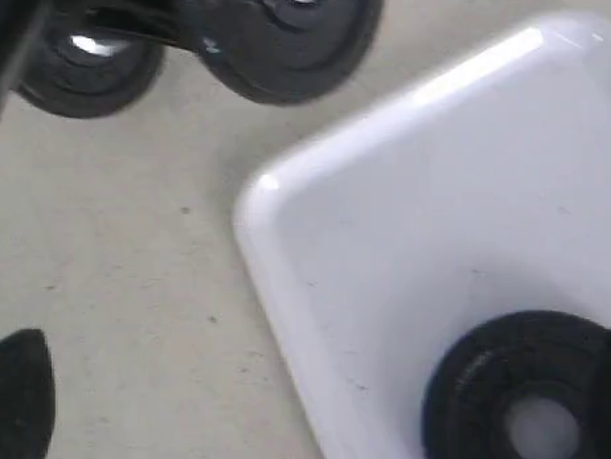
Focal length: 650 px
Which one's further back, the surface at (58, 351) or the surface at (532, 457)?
surface at (58, 351)

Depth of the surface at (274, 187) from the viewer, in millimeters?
326

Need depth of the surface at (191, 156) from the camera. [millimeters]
357

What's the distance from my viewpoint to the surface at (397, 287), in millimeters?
299

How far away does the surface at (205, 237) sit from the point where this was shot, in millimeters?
339

